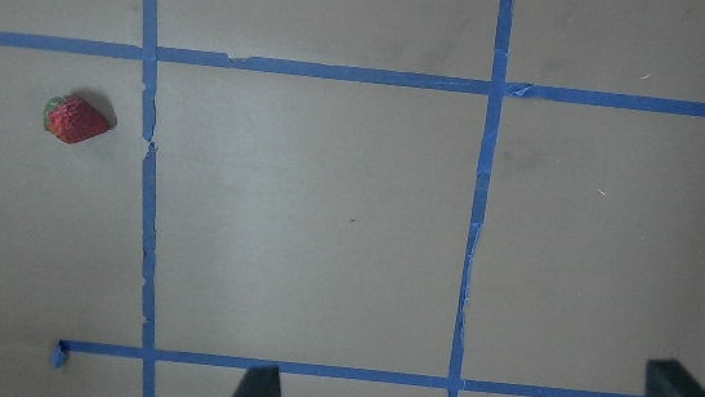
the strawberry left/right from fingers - left: 24.3 cm
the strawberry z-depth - 39.9 cm
